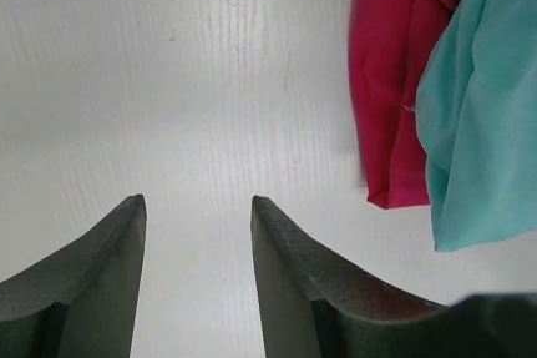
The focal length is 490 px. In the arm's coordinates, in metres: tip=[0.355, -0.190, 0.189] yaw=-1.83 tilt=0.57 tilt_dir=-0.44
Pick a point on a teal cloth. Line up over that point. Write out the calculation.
Teal cloth: at (505, 106)
Going straight down, the gripper lands at: (170, 87)
Offset right in the image ≈ 0.158 m
Offset up in the image ≈ 0.008 m (measured in the arm's xy plane; from this camera angle, the point appears below the landing spot)
Image right, in the arm's axes = (cos(yaw), sin(yaw)) = (cos(-1.83), sin(-1.83)) = (-0.256, -0.967)
Image up, in the arm's axes = (-sin(yaw), cos(yaw)) = (0.967, -0.256)
Move = offset right × image right + offset up × image up = 0.158 × (-0.256, -0.967) + 0.008 × (0.967, -0.256) = (-0.033, -0.155) m
New position = tip + move = (0.355, -0.190) + (-0.033, -0.155) = (0.322, -0.345) m
Distance to move = √((-0.033)² + (-0.155)²) = 0.158 m
Already lined up (within 0.02 m)? 0.158 ≥ 0.02, so no
